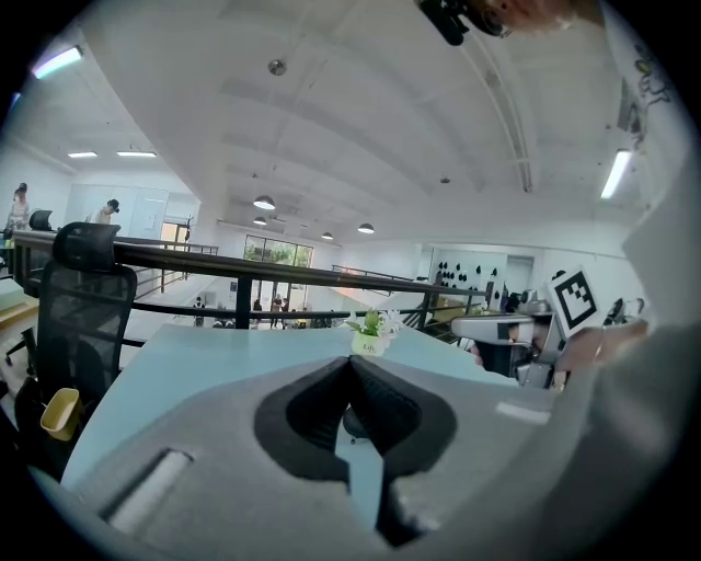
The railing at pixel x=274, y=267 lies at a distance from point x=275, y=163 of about 4.30 metres.
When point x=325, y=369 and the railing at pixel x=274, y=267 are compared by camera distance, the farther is the railing at pixel x=274, y=267.
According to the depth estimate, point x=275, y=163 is 3.50 metres from the camera.
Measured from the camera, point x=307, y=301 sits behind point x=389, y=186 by 1.55 metres.
